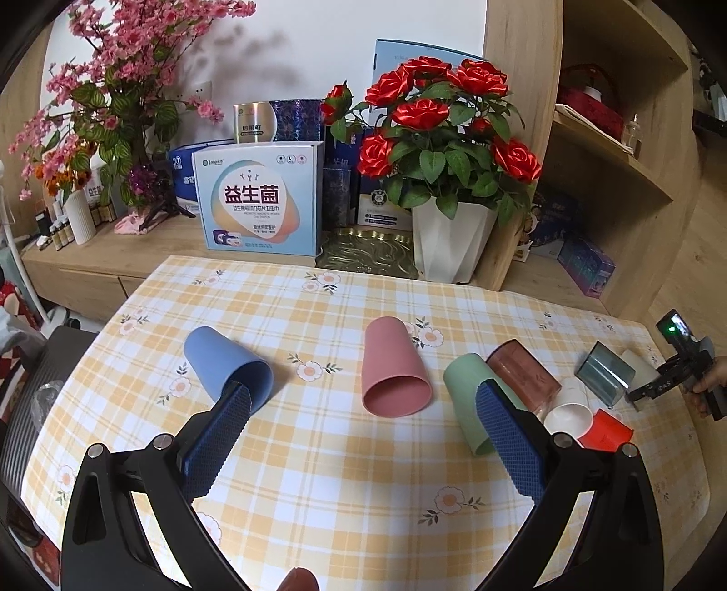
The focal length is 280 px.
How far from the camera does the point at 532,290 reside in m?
0.566

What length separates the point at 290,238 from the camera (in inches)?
22.01

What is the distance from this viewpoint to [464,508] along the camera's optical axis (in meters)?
0.206

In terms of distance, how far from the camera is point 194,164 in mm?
454

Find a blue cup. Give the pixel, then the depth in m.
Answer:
(225, 364), 0.238 m

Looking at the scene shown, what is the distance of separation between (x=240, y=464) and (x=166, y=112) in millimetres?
883

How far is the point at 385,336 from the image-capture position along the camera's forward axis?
308 mm

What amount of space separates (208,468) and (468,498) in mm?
257

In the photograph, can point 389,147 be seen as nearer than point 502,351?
No

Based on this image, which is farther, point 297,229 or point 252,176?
point 297,229

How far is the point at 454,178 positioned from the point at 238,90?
2.272 ft

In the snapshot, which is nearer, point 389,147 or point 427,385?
point 427,385

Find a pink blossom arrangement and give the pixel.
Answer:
(123,77)

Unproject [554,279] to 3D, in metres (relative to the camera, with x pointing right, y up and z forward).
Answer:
(0.517, 0.061, 0.621)

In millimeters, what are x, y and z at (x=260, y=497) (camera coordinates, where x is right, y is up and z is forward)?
(-95, -181, 202)

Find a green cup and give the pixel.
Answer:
(470, 396)

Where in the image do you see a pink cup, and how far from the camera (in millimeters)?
(393, 368), 256 millimeters

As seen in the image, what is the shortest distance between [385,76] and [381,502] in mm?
521

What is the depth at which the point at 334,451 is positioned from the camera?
0.825 feet

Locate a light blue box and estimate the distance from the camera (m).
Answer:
(259, 200), 0.507 m

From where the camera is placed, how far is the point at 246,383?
0.931ft

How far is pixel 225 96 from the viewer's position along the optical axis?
1.926ft
